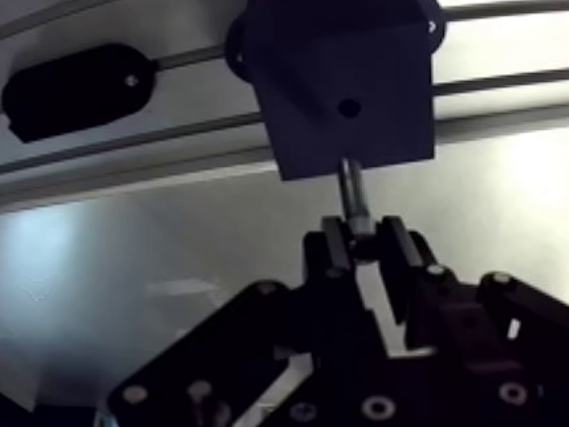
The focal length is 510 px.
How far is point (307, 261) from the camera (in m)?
0.157
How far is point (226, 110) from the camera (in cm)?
30.3
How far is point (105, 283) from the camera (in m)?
0.424
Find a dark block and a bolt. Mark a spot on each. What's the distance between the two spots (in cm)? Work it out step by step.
Dark block: pixel (342, 78), depth ≈ 20.4 cm
Bolt: pixel (353, 191), depth ≈ 19.0 cm
Offset in the image plane ≈ 4.6 cm
Depth offset = 20.4 − 19.0 = 1.4 cm
Straight-line distance = √(offset in the image plane² + depth offset²) = √(4.6² + 1.4²) = 4.8 cm
